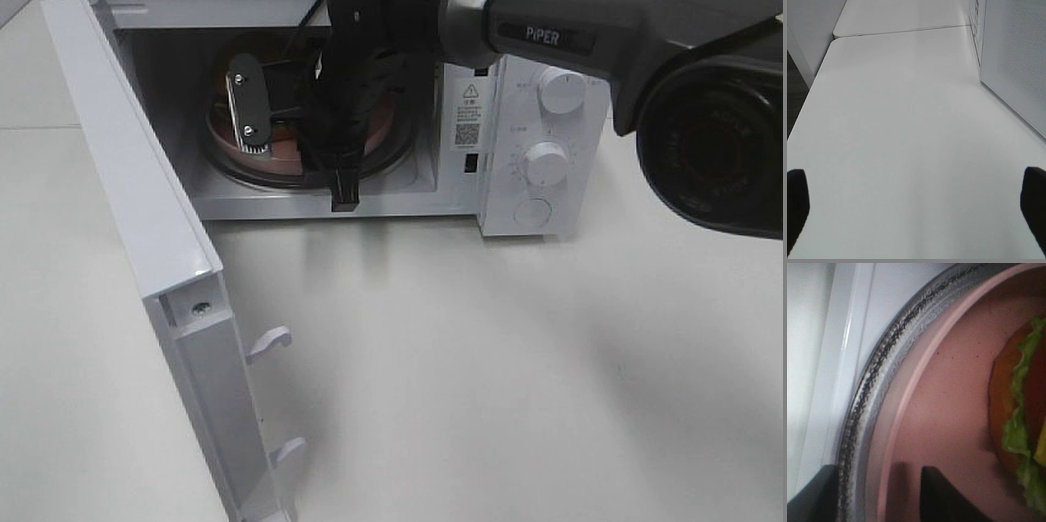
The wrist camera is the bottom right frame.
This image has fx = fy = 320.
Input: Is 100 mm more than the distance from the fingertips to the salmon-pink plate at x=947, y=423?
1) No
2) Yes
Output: 2) Yes
